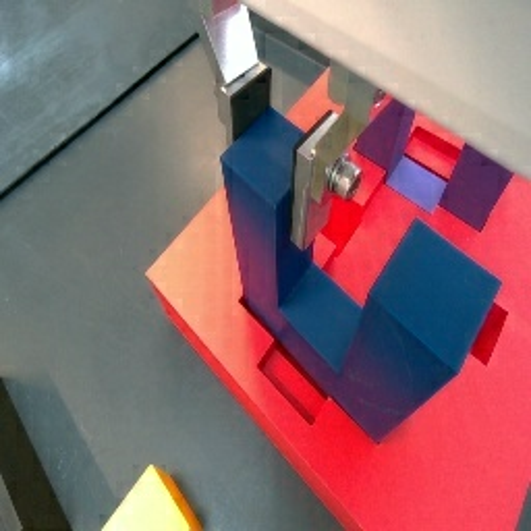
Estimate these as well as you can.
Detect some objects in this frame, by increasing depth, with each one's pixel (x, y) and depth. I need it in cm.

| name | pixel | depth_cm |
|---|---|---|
| red board | [463, 461] | 16.6 |
| yellow block | [154, 502] | 18.4 |

